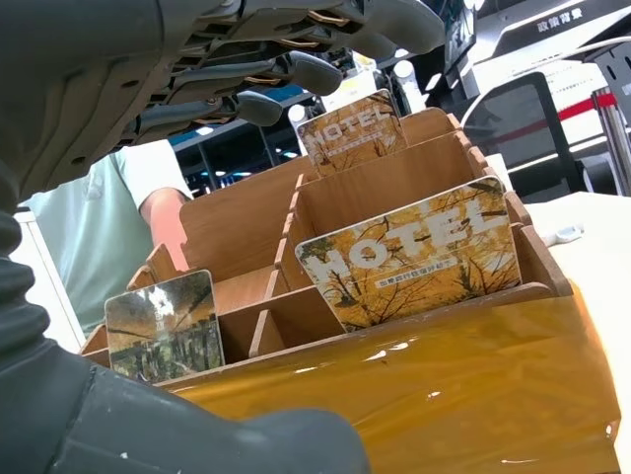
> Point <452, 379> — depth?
The camera is 4.9 in from point <452, 379>.
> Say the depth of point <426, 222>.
Its depth is about 4.2 in.
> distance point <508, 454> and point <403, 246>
2.9 in or so.
